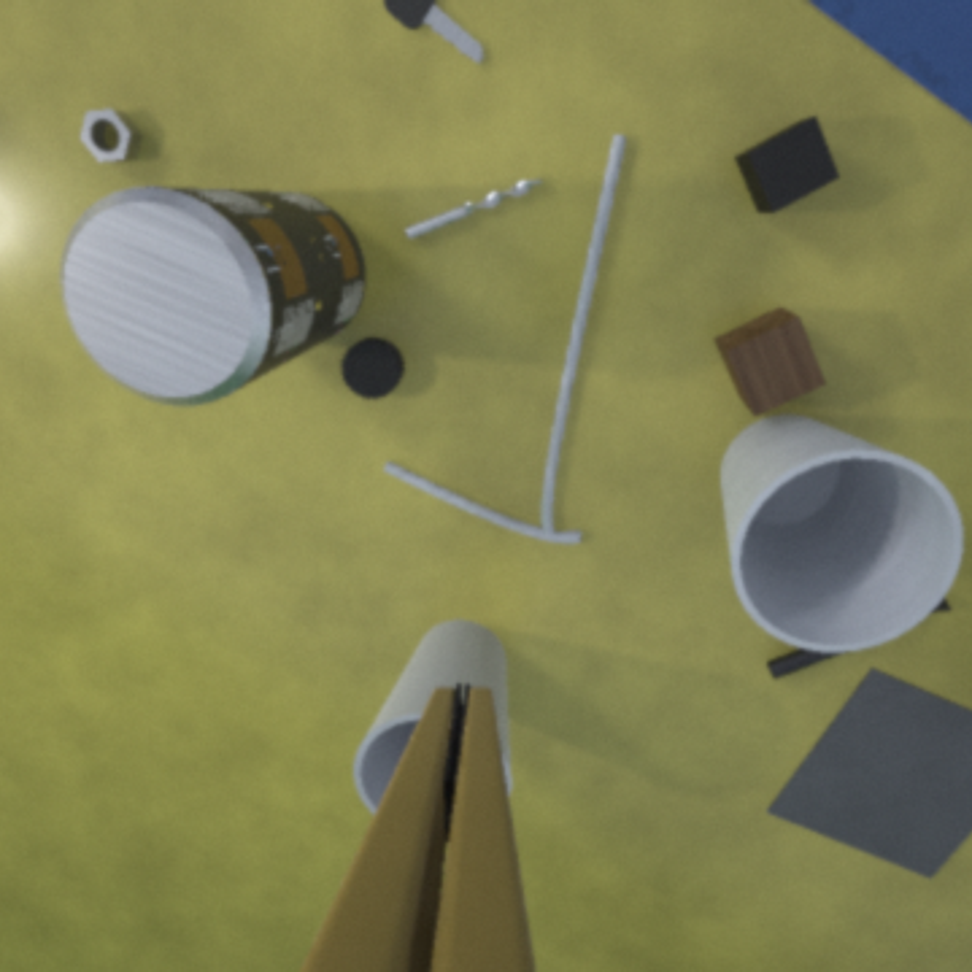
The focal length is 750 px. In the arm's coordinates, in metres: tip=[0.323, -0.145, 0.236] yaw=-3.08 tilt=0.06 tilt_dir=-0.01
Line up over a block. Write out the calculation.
Block: at (787, 166)
Where the gripper would land: (534, 384)
Gap right in the picture ≈ 0.098 m
Gap up in the picture ≈ 0.093 m
Picture right, in the arm's axes = (cos(yaw), sin(yaw)) = (cos(-3.08), sin(-3.08)) = (-0.998, -0.062)
Picture up, in the arm's axes = (-sin(yaw), cos(yaw)) = (0.062, -0.998)
Move = gap right · picture right + gap up · picture up = 0.098 · (-0.998, -0.062) + 0.093 · (0.062, -0.998) = (-0.092, -0.099) m
Goal = tip + move = (0.323, -0.145) + (-0.092, -0.099) = (0.231, -0.244) m
Length of the move = √((-0.092)² + (-0.099)²) = 0.135 m
Lined up already (within 0.02 m)? 0.135 ≥ 0.02, so no
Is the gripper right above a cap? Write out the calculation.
Cap: at (373, 368)
Where the gripper would land: (534, 384)
Gap right in the picture ≈ -0.073 m
Gap up in the picture ≈ 0.009 m
Picture right, in the arm's axes = (cos(yaw), sin(yaw)) = (cos(-3.08), sin(-3.08)) = (-0.998, -0.062)
Picture up, in the arm's axes = (-sin(yaw), cos(yaw)) = (0.062, -0.998)
Move = gap right · picture right + gap up · picture up = -0.073 · (-0.998, -0.062) + 0.009 · (0.062, -0.998) = (0.073, -0.004) m
Goal = tip + move = (0.323, -0.145) + (0.073, -0.004) = (0.396, -0.149) m
Length of the move = √(0.073² + (-0.004)²) = 0.073 m
Lined up (within 0.02 m)? 0.073 ≥ 0.02, so no
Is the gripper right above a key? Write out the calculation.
Key: at (438, 20)
Where the gripper would land: (534, 384)
Gap right in the picture ≈ -0.039 m
Gap up in the picture ≈ 0.149 m
Picture right, in the arm's axes = (cos(yaw), sin(yaw)) = (cos(-3.08), sin(-3.08)) = (-0.998, -0.062)
Picture up, in the arm's axes = (-sin(yaw), cos(yaw)) = (0.062, -0.998)
Move = gap right · picture right + gap up · picture up = -0.039 · (-0.998, -0.062) + 0.149 · (0.062, -0.998) = (0.048, -0.146) m
Goal = tip + move = (0.323, -0.145) + (0.048, -0.146) = (0.371, -0.291) m
Length of the move = √(0.048² + (-0.146)²) = 0.154 m
Lined up (within 0.02 m)? 0.154 ≥ 0.02, so no
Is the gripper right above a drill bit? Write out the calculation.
Drill bit: at (468, 209)
Where the gripper would land: (534, 384)
Gap right in the picture ≈ -0.028 m
Gap up in the picture ≈ 0.078 m
Picture right, in the arm's axes = (cos(yaw), sin(yaw)) = (cos(-3.08), sin(-3.08)) = (-0.998, -0.062)
Picture up, in the arm's axes = (-sin(yaw), cos(yaw)) = (0.062, -0.998)
Move = gap right · picture right + gap up · picture up = -0.028 · (-0.998, -0.062) + 0.078 · (0.062, -0.998) = (0.033, -0.076) m
Goal = tip + move = (0.323, -0.145) + (0.033, -0.076) = (0.356, -0.221) m
Length of the move = √(0.033² + (-0.076)²) = 0.083 m
Lined up (within 0.02 m)? 0.083 ≥ 0.02, so no
